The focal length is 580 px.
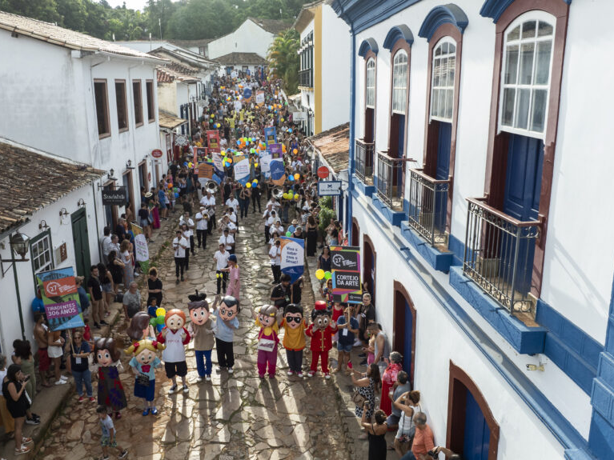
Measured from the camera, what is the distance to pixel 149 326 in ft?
33.1

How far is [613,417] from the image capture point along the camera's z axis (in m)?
3.87

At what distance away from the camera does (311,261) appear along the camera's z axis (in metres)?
16.9

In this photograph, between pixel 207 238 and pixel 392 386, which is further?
pixel 207 238

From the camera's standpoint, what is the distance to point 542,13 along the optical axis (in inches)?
186

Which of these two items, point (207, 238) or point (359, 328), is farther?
point (207, 238)

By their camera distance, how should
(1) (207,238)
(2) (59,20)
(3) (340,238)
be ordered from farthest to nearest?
1. (2) (59,20)
2. (1) (207,238)
3. (3) (340,238)

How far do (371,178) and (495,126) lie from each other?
6154 millimetres

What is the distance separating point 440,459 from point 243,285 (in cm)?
879

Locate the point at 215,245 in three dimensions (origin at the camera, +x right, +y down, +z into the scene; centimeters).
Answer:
(-298, 50, 1868)

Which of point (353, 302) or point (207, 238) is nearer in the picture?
point (353, 302)

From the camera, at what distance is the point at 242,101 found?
5210 cm

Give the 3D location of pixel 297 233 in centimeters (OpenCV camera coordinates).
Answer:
(-27, 9, 1573)

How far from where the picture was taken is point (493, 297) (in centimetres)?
536

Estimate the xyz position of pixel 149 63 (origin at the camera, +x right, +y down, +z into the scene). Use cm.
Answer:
(-565, -597, 2046)

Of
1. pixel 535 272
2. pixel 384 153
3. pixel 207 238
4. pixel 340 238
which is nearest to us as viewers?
pixel 535 272

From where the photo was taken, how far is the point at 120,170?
58.9 feet

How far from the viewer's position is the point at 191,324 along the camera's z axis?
1064cm

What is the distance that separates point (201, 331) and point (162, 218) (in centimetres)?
1213

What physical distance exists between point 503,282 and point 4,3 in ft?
139

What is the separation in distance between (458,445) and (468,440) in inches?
8.4

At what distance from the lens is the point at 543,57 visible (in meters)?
4.80

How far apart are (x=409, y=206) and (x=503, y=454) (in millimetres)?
3730
